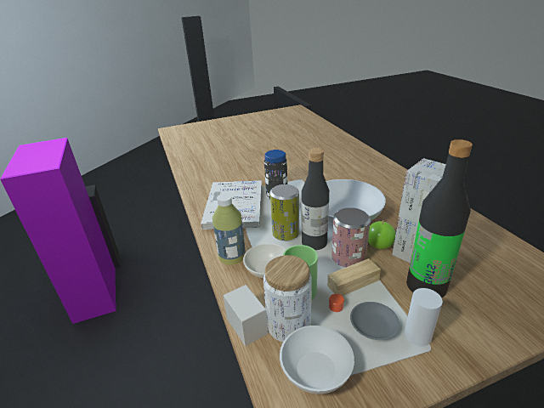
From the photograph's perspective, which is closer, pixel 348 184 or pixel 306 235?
pixel 306 235

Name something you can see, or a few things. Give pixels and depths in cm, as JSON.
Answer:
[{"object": "book", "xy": [241, 199], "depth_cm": 99.2}, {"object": "box", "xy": [246, 314], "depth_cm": 59.5}, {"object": "can", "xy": [350, 236], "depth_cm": 71.9}, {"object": "bottle", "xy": [441, 225], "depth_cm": 60.0}]

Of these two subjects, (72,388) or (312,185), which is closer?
(312,185)

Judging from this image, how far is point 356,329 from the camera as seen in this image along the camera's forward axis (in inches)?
24.21

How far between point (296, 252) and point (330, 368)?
21.7 centimetres

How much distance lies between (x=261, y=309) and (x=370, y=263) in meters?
0.26

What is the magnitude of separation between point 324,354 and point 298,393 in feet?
0.25

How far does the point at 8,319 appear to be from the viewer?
6.204 feet

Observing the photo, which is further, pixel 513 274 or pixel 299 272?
pixel 513 274

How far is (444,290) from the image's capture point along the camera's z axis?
26.68 inches

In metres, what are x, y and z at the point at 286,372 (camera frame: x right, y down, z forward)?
(0.021, 0.247, 0.530)

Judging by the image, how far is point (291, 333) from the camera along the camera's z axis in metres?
0.59

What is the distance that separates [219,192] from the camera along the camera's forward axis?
103.0 cm

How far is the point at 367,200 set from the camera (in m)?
0.95

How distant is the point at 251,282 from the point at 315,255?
15.9cm

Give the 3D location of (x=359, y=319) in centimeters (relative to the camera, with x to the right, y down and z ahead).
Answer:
(15.6, 20.6, 64.7)

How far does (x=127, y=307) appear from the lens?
192.2 centimetres

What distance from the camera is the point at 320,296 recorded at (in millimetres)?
704
